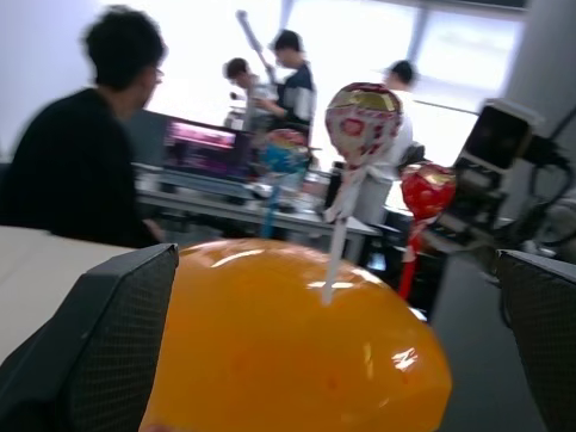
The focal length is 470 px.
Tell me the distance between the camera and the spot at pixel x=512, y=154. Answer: 31.5 centimetres
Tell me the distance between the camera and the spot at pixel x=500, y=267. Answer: 9.9 centimetres
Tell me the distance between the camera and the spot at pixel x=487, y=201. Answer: 32.5 centimetres
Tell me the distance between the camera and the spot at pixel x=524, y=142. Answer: 31.1 centimetres
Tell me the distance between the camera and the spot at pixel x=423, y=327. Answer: 17.1 centimetres
